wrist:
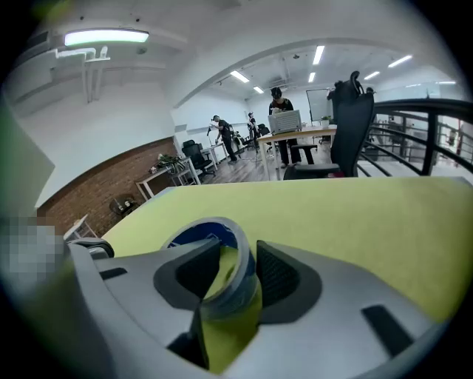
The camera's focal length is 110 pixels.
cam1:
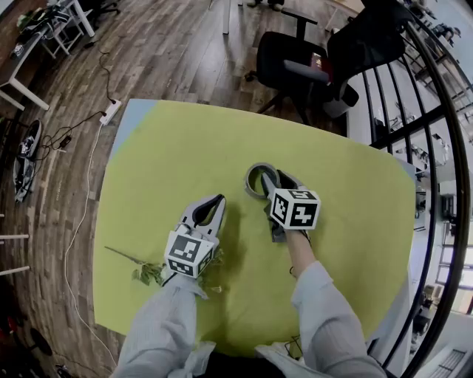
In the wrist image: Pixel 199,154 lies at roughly 3.0 m from the camera.
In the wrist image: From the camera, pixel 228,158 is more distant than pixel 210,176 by 1.4 m.
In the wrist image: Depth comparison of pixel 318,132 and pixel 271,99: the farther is pixel 271,99.
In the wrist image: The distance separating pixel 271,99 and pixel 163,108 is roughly 5.1 m.
